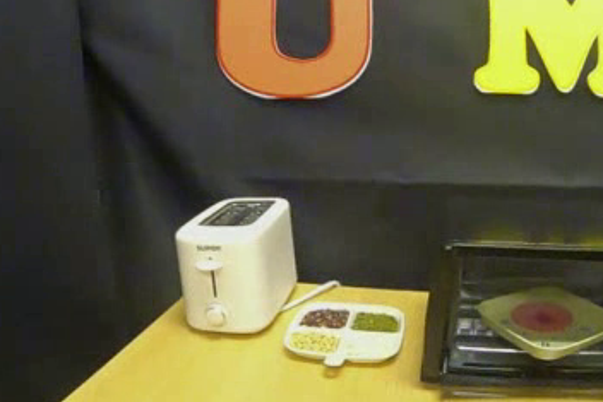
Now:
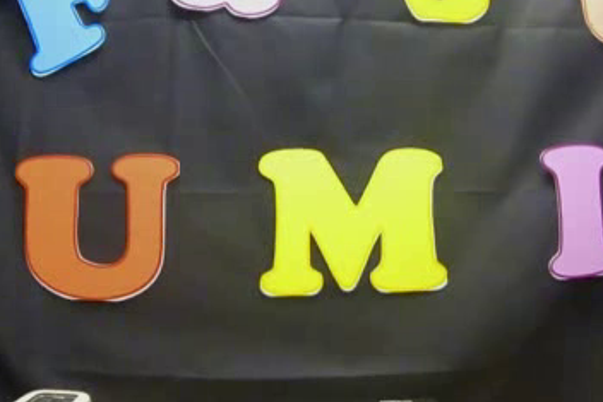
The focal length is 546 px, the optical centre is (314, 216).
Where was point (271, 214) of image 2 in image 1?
[484, 8]
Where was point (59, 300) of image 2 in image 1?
[254, 100]
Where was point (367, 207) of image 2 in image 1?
[582, 9]
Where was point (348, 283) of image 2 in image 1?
[565, 83]
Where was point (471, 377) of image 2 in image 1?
out of view
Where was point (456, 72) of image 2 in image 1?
out of view
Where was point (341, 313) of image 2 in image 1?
[556, 119]
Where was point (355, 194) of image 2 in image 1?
out of view
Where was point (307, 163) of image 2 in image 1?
out of view
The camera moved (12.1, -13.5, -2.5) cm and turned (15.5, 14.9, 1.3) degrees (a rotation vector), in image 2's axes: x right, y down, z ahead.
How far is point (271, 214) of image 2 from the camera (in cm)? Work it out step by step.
In image 1: (484, 8)
Lens distortion: too large to triangulate
Estimated depth ≈ 93.2 cm
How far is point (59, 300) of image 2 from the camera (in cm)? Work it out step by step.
In image 1: (254, 100)
Lens distortion: too large to triangulate
Estimated depth ≈ 87.0 cm
